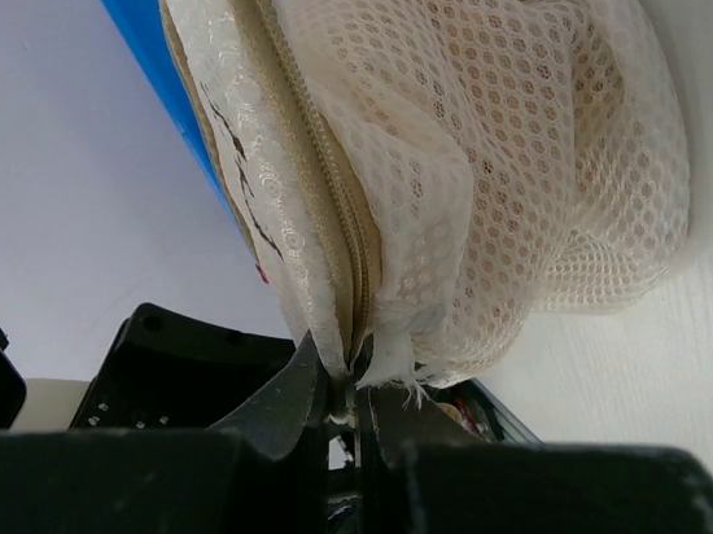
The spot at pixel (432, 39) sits 12.2 cm from the camera.
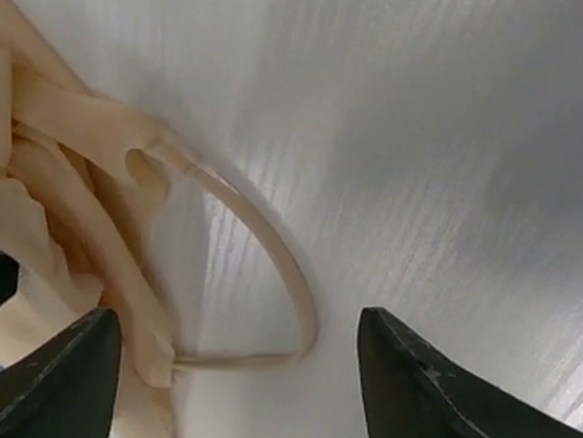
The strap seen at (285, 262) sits 20.0 cm from the camera.
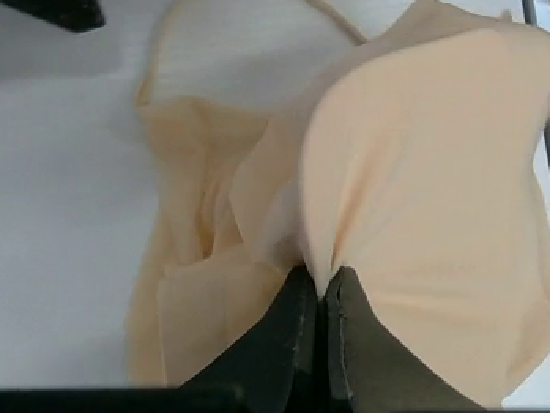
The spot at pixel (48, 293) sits 26.5 cm from the camera.
